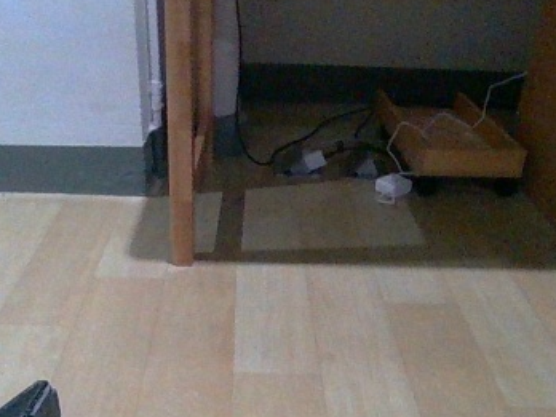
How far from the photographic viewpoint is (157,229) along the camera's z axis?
125.8 centimetres

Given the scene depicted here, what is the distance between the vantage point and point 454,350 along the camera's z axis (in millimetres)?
962

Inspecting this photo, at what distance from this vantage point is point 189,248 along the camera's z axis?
3.660 ft

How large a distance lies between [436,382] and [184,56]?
1.933 ft

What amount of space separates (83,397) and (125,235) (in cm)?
45.2

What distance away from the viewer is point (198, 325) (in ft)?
3.223

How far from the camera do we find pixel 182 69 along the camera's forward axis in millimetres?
949

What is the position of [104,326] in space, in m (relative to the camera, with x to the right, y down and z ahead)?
(-0.269, 0.183, 0.965)

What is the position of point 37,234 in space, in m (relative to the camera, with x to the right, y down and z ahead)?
(-0.463, 0.049, 1.211)

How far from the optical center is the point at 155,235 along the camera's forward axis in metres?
1.232

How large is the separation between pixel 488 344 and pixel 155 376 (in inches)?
20.03

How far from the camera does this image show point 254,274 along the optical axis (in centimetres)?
112.5

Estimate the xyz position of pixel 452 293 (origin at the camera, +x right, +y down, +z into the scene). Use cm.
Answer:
(30.3, 14.8, 111.0)

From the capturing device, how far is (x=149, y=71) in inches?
50.81

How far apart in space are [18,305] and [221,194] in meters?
0.542

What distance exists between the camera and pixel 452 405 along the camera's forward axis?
84.9 cm

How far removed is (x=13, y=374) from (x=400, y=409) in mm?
534
